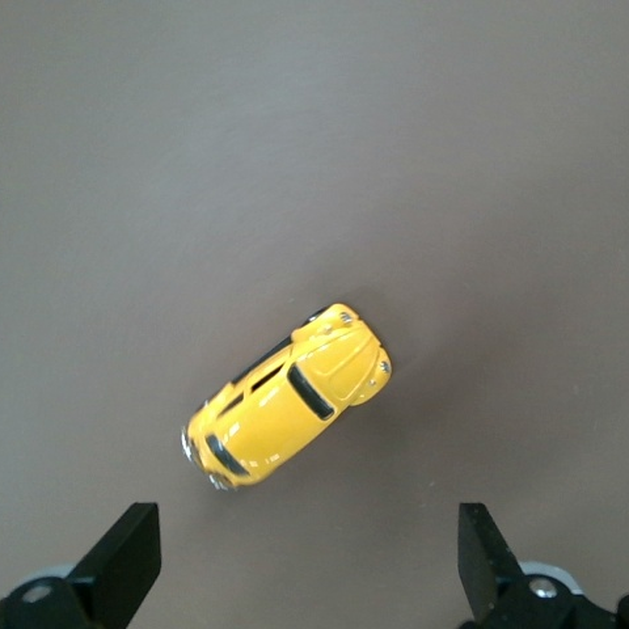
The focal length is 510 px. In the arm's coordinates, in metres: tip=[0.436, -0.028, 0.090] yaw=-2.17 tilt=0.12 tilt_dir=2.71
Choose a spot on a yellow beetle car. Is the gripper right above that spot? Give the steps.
Yellow beetle car: pixel (328, 367)
Going straight down, the gripper lands at: (316, 426)
Error right in the picture ≈ 0.006 m
Error up in the picture ≈ 0.026 m
Picture right, in the arm's axes = (cos(yaw), sin(yaw)) = (cos(-2.17), sin(-2.17)) = (-0.564, -0.826)
Picture up, in the arm's axes = (-sin(yaw), cos(yaw)) = (0.826, -0.564)
Move = error right × picture right + error up × picture up = 0.006 × (-0.564, -0.826) + 0.026 × (0.826, -0.564) = (0.018, -0.020) m
Target = tip + move = (0.436, -0.028) + (0.018, -0.020) = (0.454, -0.048) m
Length of the move = √(0.018² + (-0.020)²) = 0.027 m
Lined up (within 0.02 m)? 0.027 ≥ 0.02, so no
